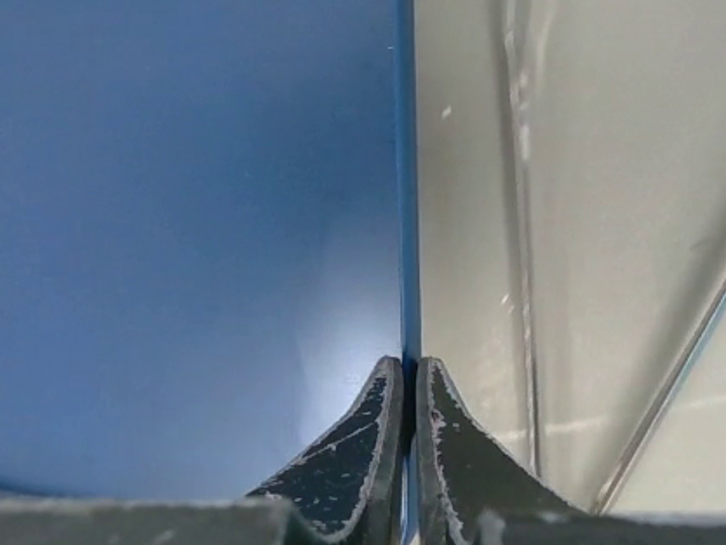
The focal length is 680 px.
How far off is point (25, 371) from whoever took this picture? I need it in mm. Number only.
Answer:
223
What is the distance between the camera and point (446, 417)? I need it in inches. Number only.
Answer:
4.2
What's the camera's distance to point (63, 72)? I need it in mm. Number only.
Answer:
212
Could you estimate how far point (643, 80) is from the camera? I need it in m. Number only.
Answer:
0.264
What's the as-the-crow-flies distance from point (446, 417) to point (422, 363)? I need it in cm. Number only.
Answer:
3.3
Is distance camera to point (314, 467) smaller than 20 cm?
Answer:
yes
